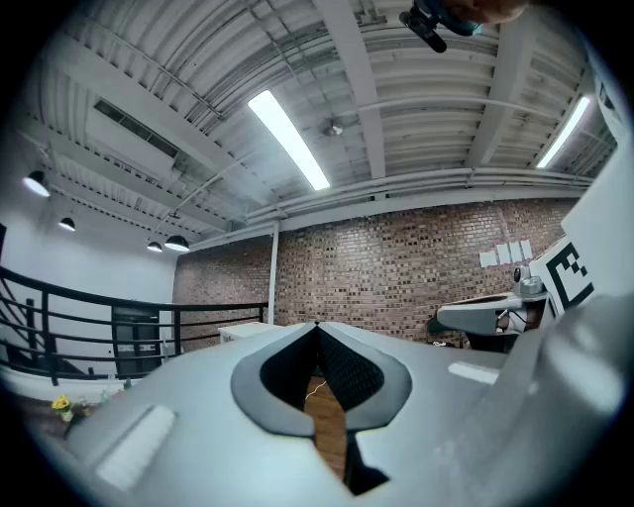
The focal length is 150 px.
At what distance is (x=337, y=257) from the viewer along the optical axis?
94.07 inches

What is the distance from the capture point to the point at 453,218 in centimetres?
182.7

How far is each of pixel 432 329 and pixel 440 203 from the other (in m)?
1.890

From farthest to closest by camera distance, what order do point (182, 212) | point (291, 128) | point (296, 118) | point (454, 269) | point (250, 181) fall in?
point (182, 212) > point (250, 181) > point (454, 269) > point (296, 118) > point (291, 128)

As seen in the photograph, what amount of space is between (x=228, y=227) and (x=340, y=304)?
3.461m

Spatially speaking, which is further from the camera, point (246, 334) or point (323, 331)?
point (246, 334)

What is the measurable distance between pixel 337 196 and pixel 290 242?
120.8cm

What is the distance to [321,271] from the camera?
2432 millimetres

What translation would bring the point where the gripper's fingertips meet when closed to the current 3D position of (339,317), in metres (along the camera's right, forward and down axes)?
(0.301, 2.032, 0.946)

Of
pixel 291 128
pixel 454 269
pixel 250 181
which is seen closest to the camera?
pixel 291 128

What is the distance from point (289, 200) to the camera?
231.5cm

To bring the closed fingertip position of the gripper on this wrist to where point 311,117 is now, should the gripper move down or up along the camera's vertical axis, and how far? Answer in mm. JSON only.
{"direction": "up", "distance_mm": 1520}

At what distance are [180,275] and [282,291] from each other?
4951mm

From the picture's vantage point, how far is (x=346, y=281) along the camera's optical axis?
2244mm

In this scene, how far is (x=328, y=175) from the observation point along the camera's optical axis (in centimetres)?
229.9

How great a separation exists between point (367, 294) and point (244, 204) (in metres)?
2.883

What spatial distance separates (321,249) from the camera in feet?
8.312

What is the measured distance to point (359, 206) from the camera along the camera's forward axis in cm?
246.6

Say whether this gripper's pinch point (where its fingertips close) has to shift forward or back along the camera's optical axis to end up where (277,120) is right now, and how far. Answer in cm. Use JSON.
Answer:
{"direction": "forward", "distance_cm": 78.8}

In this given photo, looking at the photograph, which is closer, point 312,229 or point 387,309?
point 387,309

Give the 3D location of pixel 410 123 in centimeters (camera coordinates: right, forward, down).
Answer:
(110.0, 130.0, -153.9)

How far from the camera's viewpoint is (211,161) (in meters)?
1.467

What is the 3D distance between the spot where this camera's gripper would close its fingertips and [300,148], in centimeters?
144.5

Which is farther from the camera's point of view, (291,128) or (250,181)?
(250,181)

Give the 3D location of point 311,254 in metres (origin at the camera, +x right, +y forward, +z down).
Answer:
(-0.125, 2.579, 0.064)

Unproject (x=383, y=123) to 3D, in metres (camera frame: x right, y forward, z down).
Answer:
(0.767, 1.368, -1.514)

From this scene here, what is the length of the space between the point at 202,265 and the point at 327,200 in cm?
420.4
